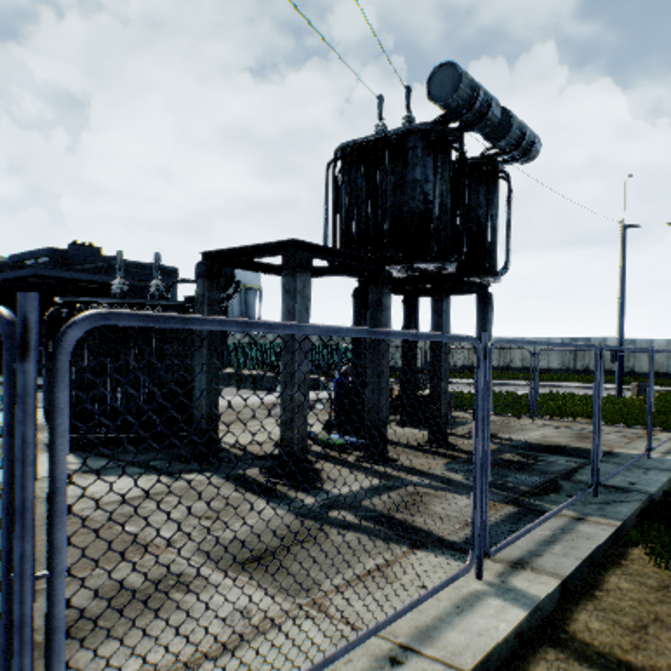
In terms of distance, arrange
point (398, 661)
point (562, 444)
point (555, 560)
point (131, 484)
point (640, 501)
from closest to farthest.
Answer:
point (398, 661) → point (555, 560) → point (640, 501) → point (131, 484) → point (562, 444)

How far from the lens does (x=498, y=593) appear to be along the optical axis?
180 inches

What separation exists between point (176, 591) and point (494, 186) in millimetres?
11644

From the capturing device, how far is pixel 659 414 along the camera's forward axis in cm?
1590

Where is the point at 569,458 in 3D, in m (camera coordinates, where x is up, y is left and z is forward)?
(-2.41, -4.59, 10.57)

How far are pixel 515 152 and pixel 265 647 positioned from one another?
475 inches

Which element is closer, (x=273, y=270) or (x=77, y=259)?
(x=273, y=270)

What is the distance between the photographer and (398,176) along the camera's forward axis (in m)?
11.7

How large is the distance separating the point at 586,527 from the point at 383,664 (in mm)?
3861

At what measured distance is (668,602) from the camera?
4.77m

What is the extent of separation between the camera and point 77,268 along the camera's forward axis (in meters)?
38.5

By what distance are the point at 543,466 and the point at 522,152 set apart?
7.58 meters

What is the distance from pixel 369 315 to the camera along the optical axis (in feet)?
33.1

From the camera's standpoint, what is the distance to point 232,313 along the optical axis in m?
69.9

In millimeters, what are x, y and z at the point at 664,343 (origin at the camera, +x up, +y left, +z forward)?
(-674, -26958, 44028)

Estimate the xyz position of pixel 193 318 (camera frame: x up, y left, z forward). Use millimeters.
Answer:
(71, 638, 2571)

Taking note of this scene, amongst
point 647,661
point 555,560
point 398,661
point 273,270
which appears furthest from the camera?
point 273,270

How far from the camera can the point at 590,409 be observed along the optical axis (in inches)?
666

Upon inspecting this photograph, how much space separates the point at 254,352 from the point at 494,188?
36.9 metres

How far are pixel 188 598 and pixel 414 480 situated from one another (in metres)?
4.77

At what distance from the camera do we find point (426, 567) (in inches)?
202

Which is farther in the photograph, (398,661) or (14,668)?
(398,661)

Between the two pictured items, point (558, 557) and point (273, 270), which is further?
point (273, 270)
